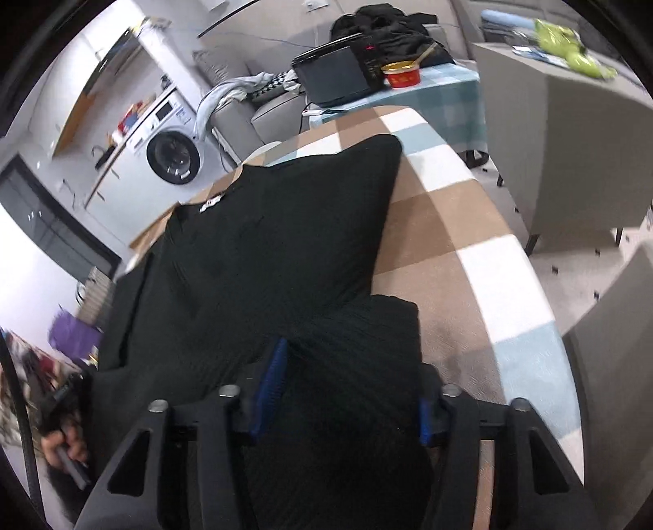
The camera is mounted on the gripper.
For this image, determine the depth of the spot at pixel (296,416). 12.3 centimeters
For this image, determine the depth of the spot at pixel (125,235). 203.5 centimeters
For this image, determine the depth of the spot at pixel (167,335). 21.8 centimeters
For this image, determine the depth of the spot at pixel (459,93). 52.6 centimeters
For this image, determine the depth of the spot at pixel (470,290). 13.6 centimeters
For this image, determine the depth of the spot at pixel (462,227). 16.0 centimeters
